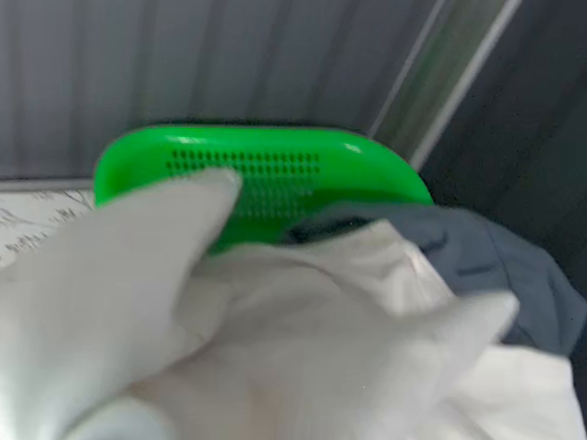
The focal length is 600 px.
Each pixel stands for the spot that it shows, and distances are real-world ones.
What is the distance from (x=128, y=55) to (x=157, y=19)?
4.2cm

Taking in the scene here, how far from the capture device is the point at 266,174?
0.577 m

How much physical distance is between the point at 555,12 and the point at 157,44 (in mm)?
281

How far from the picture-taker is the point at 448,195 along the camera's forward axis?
642 millimetres

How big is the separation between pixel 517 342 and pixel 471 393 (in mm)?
66

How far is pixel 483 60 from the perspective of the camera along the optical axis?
1.920 ft

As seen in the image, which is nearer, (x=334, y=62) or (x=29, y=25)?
(x=29, y=25)

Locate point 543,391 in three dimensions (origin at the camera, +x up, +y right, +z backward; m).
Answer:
(-0.086, 0.126, -0.431)

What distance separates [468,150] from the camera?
2.014 ft

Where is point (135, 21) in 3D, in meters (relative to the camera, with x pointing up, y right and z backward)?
(0.155, -0.124, -0.488)

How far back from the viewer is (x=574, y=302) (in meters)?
0.511

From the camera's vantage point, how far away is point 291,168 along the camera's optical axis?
1.907 ft

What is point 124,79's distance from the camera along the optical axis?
532 millimetres

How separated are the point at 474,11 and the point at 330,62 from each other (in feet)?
0.363

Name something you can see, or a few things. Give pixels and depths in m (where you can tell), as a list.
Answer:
- green basket [265, 172]: 0.575 m
- off-white t-shirt [238, 395]

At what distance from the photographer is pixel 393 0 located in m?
0.558
